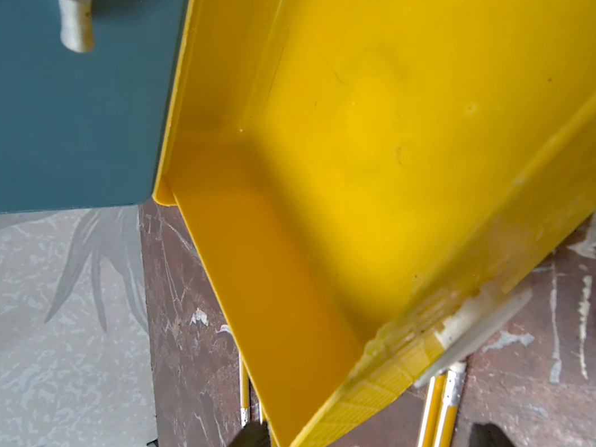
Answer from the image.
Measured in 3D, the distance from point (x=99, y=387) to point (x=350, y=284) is 57.1 centimetres.
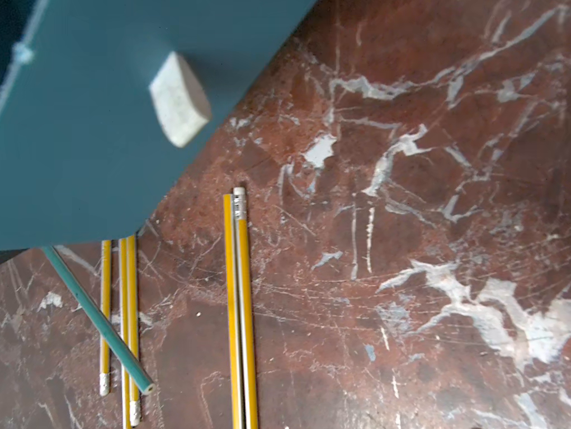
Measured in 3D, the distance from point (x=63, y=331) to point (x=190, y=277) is 20.0 centimetres.
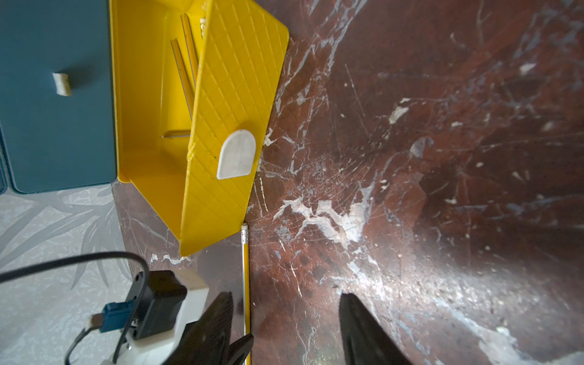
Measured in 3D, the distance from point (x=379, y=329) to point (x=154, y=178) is 27.8 centimetres.
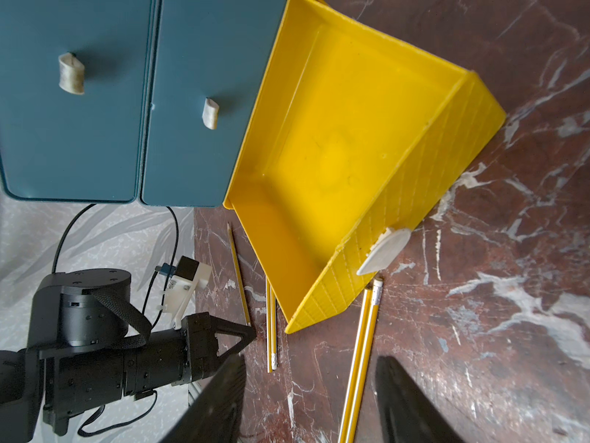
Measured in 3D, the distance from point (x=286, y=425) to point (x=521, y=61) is 38.7 centimetres.
